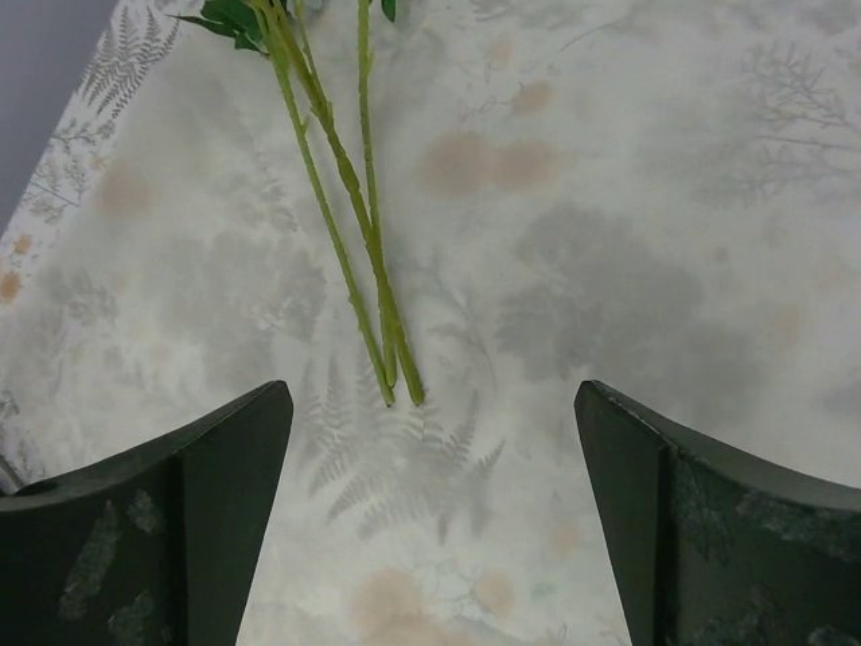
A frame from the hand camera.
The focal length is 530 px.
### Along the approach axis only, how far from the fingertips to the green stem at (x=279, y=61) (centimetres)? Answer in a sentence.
Along the gripper's pointing direction, the green stem at (x=279, y=61) lies ahead of the fingertips by 26.9 cm.

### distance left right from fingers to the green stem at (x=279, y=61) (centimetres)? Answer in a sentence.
Compared with the fingertips, the green stem at (x=279, y=61) sits off to the side by 9.9 cm to the left.

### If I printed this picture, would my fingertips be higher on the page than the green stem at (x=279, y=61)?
No.

